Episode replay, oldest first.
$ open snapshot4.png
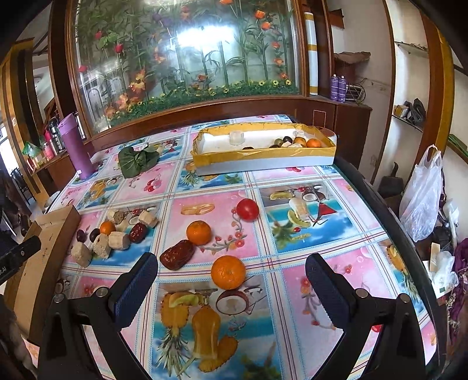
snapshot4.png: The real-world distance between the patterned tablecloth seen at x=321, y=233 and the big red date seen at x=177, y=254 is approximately 18.6 centimeters.
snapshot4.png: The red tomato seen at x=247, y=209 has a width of 3.4 centimeters.
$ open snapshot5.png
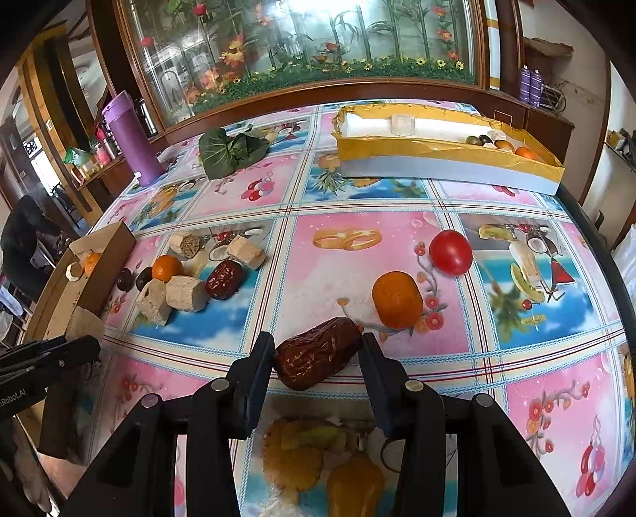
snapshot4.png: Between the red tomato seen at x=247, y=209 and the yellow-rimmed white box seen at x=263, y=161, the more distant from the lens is the yellow-rimmed white box.
